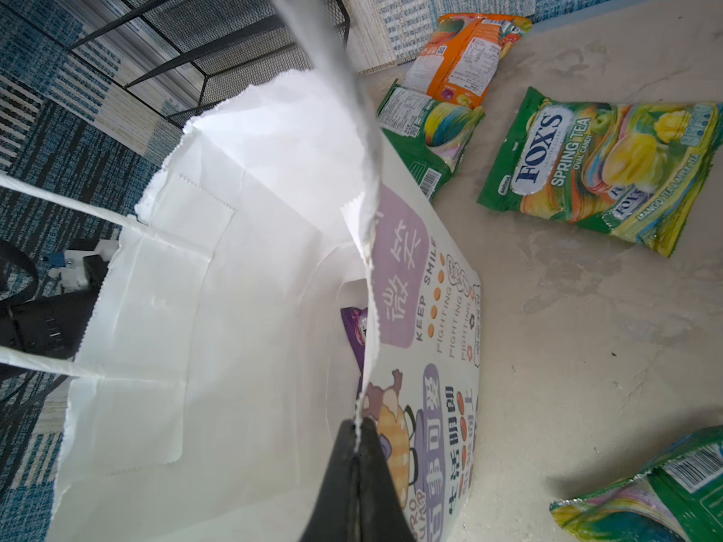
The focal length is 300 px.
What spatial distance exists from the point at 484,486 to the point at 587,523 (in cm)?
7.6

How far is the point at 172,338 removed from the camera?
0.600ft

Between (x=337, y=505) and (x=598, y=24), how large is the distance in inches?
20.30

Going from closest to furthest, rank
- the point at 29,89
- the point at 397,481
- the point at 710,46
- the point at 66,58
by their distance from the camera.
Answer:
the point at 397,481 → the point at 710,46 → the point at 29,89 → the point at 66,58

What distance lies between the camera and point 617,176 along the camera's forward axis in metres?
0.27

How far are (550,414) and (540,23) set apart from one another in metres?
0.45

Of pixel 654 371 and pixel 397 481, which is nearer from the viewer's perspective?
pixel 397 481

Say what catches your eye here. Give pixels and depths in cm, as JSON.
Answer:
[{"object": "purple snack", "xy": [355, 328], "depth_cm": 33.7}, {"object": "yellow-green packet", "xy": [603, 163], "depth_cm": 28.3}]

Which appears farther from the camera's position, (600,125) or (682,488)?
(600,125)

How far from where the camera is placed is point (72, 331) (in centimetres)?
25.9

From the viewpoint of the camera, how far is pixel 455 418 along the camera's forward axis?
0.19 meters

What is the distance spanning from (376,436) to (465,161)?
1.192 ft

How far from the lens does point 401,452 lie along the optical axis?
11.6cm

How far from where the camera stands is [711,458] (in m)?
0.21

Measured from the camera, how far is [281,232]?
232 mm

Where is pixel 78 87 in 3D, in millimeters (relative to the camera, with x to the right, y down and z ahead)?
(-469, -285, 493)

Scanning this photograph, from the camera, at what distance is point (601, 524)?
8.61 inches

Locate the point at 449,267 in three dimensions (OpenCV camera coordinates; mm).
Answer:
(53, -2, 184)
